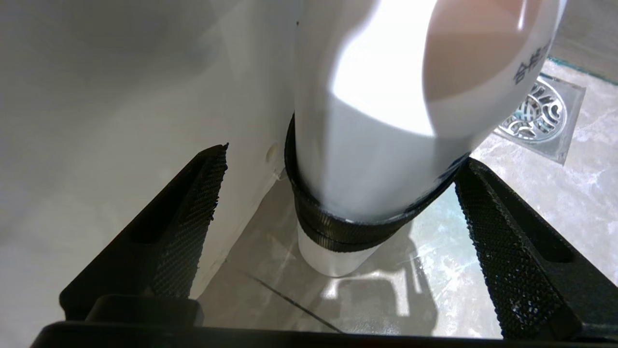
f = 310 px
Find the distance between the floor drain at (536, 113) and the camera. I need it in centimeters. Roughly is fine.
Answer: approx. 33 cm
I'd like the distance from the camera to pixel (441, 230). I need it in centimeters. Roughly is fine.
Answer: approx. 28 cm
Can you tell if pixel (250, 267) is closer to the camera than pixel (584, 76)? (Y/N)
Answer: Y
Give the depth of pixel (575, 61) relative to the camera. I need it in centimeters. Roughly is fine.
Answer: approx. 33 cm
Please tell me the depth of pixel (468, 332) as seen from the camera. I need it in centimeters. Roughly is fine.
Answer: approx. 25 cm
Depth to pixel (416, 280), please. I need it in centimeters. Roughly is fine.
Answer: approx. 26 cm
